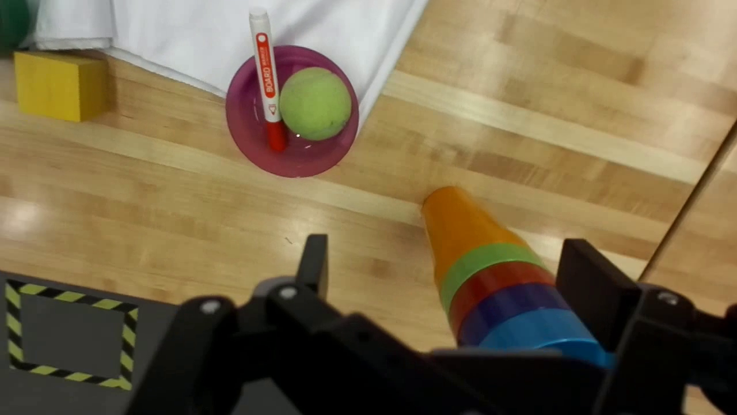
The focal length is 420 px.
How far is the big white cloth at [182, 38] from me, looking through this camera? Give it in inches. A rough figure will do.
approximately 15 in

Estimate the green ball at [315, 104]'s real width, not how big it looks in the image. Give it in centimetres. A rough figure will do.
approximately 6 cm

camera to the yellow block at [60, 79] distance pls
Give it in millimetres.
approximately 359 mm

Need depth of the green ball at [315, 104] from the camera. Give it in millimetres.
approximately 356 mm

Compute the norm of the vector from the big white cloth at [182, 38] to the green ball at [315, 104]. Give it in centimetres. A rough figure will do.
approximately 15 cm

